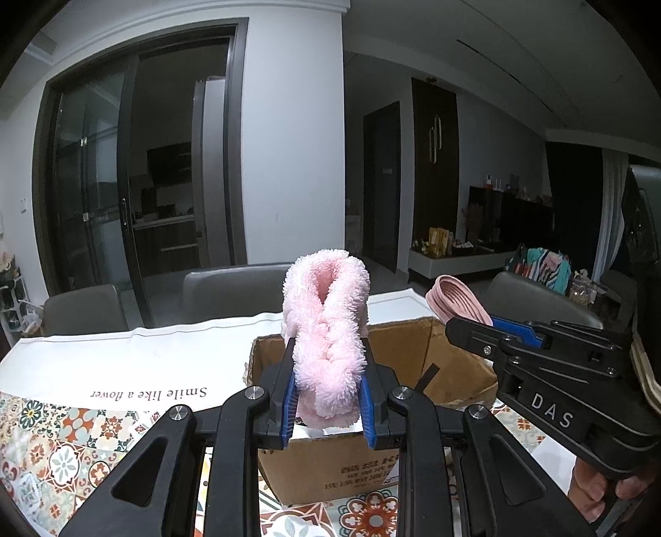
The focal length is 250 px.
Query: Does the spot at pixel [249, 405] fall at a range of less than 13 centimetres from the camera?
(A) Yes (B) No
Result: A
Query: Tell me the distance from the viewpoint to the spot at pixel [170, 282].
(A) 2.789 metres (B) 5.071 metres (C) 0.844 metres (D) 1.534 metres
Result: A
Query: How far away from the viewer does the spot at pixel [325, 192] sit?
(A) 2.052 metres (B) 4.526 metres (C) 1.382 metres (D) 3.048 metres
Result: C
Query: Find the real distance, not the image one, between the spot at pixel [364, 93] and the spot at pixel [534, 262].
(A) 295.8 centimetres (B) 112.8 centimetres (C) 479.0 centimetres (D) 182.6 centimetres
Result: A
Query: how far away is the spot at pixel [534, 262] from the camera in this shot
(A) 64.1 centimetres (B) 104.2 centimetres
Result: B
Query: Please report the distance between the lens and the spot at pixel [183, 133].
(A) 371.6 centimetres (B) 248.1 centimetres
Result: B
